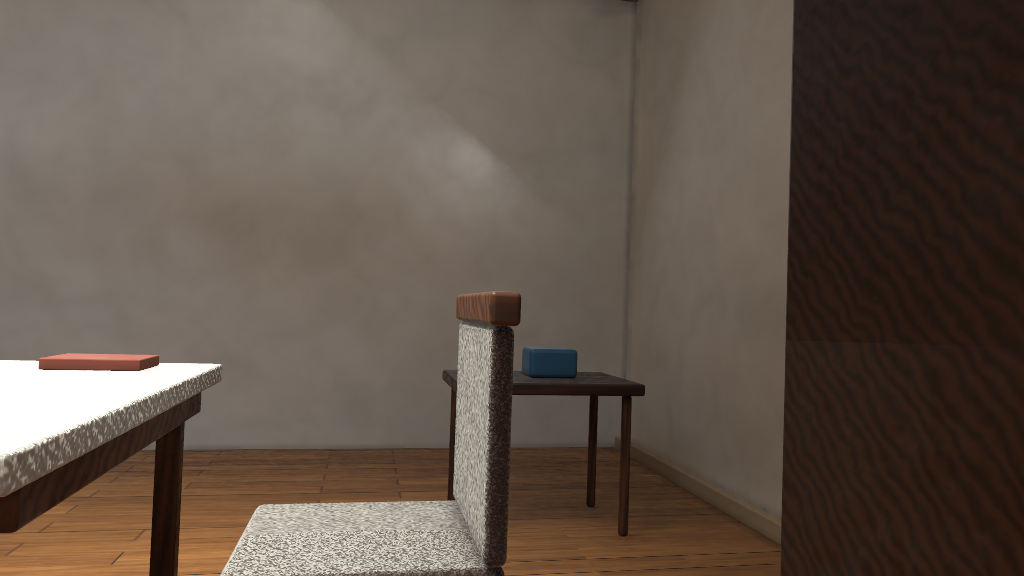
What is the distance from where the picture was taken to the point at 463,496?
148.1 centimetres

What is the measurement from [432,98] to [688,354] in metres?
2.38

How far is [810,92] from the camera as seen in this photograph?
4.813ft

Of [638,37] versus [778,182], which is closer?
[778,182]

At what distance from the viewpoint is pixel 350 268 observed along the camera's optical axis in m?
4.62

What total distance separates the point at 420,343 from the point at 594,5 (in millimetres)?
2675

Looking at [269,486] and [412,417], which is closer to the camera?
[269,486]

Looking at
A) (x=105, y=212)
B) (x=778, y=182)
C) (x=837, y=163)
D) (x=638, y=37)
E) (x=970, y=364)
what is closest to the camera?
(x=970, y=364)

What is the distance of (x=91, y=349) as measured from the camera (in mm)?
4298

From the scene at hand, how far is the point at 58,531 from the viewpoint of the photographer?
9.231 feet

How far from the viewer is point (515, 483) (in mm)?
3841

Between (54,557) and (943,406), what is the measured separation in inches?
111.72

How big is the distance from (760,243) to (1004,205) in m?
2.38

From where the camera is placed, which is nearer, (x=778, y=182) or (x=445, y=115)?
(x=778, y=182)

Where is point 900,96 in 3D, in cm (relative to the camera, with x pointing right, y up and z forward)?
(67.0, 33.0, 121.5)

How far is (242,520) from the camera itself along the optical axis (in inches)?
119.47

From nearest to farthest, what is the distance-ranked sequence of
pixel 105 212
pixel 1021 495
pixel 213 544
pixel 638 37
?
pixel 1021 495
pixel 213 544
pixel 105 212
pixel 638 37

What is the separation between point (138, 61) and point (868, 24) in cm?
438.9

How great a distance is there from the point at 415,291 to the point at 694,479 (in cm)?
212.7

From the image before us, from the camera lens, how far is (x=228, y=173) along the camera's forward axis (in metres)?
4.48

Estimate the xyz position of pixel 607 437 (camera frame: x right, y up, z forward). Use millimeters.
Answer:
(671, -1050, 4951)

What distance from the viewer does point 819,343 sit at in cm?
140.5

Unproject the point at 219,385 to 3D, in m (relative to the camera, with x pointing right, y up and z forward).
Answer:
(-1.842, -0.614, 4.441)
